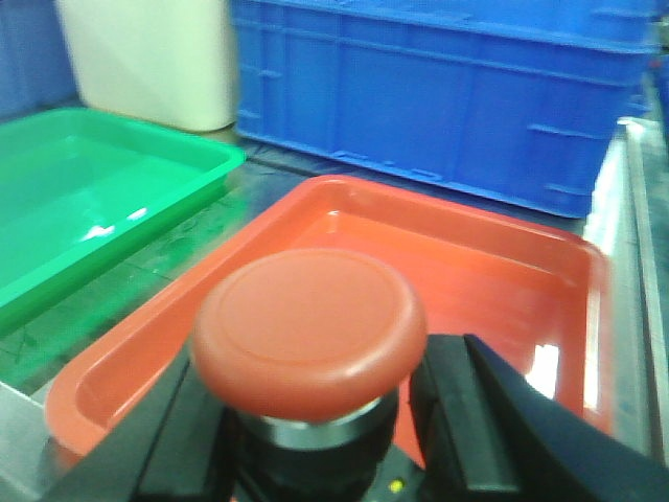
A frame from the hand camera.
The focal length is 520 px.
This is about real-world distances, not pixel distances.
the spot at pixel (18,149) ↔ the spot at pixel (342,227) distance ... 358 mm.
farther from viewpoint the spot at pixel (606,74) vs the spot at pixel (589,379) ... The spot at pixel (606,74).
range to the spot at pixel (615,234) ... 469 mm.
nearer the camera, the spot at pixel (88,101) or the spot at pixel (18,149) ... The spot at pixel (18,149).
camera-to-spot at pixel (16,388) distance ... 296 mm.
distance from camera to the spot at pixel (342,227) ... 465 mm.
